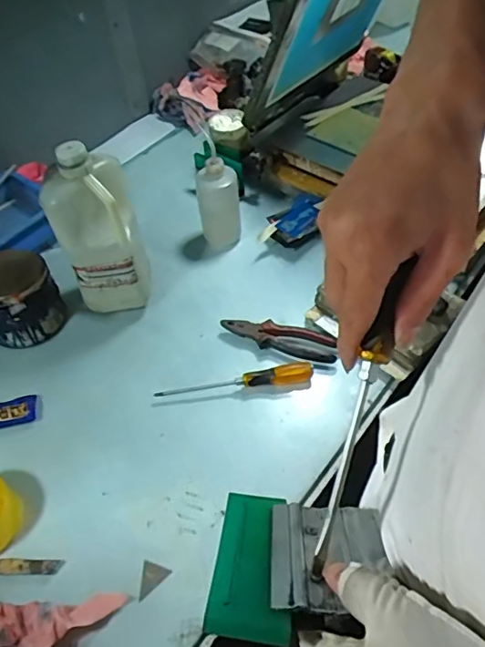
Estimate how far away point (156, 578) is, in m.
0.645
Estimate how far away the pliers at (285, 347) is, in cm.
84.7
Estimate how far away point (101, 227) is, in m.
0.777
